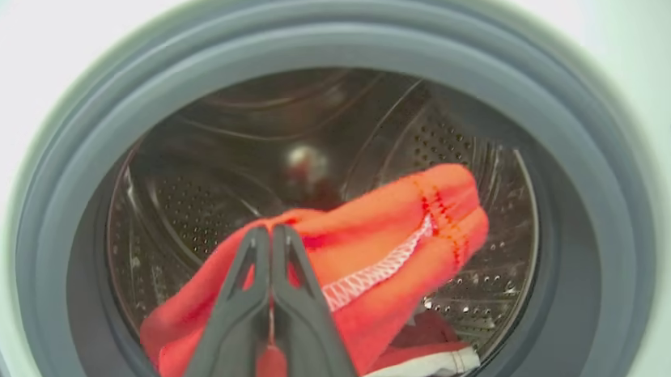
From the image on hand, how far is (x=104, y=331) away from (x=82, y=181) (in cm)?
12.7

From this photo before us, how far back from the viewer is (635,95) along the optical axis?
181 millimetres

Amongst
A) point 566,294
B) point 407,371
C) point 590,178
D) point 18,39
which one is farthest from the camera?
point 407,371

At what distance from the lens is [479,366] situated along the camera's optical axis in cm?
30.9

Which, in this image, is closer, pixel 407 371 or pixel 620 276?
pixel 620 276

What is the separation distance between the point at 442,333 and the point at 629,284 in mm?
156

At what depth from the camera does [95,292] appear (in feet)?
0.755

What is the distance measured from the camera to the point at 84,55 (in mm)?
155

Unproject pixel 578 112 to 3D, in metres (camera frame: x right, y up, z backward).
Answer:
(0.099, 0.031, -0.179)

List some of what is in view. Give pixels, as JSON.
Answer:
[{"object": "red clothes", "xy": [390, 246]}]

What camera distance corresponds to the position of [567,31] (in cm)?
16.9

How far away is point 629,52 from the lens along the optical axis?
0.174m

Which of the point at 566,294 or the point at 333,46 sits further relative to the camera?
the point at 566,294

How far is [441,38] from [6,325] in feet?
0.899

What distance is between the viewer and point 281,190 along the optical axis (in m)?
0.568

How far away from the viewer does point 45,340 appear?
0.200 m

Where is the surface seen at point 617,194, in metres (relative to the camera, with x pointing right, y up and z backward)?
(0.125, -0.003, -0.193)

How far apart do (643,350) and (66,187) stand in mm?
314
